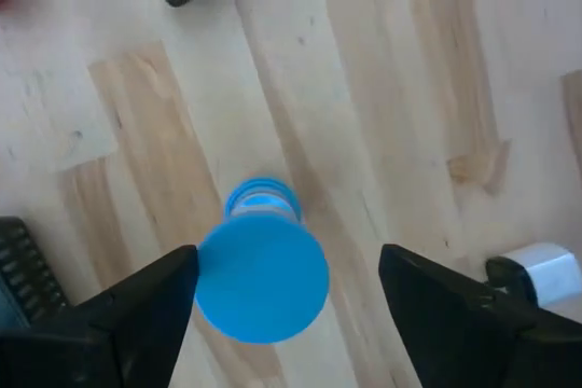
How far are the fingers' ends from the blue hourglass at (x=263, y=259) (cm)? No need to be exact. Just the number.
1
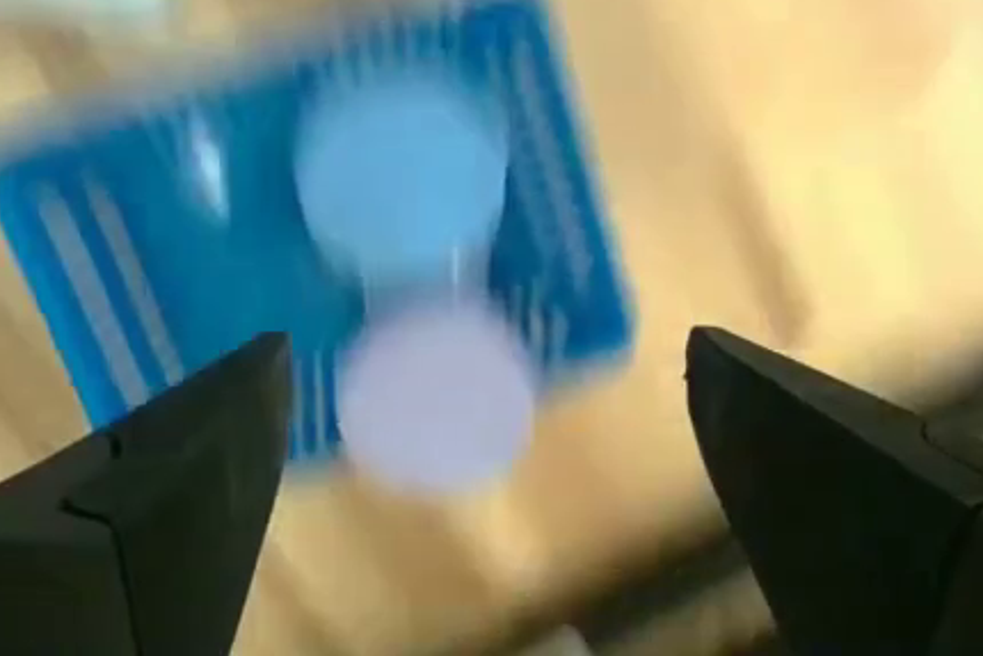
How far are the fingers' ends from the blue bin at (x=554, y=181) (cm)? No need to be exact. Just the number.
11
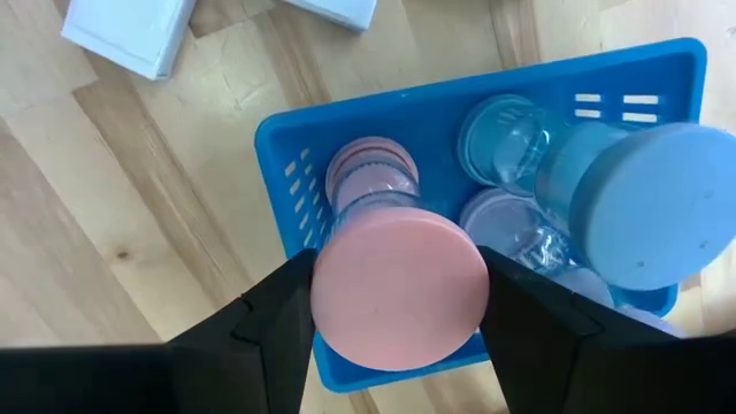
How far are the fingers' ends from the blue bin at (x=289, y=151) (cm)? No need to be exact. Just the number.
6
